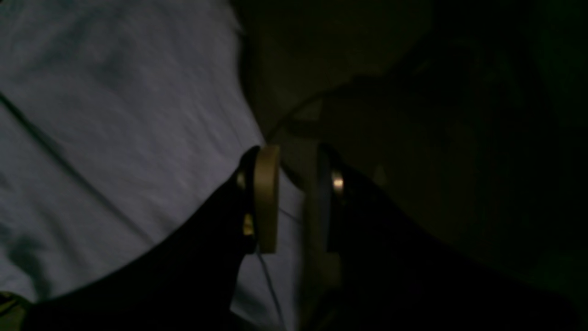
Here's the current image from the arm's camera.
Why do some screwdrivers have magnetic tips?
A magnetic tip holds steel screws in place so they are less likely to fall.
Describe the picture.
In a dimly lit view, two dark gripper fingers reach up from the bottom edge over a greyish-blue cloth on the left and a dark brownish surface on the right.
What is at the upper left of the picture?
A greyish-blue cloth
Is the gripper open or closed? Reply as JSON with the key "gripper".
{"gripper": "open"}
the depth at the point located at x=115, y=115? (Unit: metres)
0.214
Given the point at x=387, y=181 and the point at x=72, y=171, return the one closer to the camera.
point at x=387, y=181
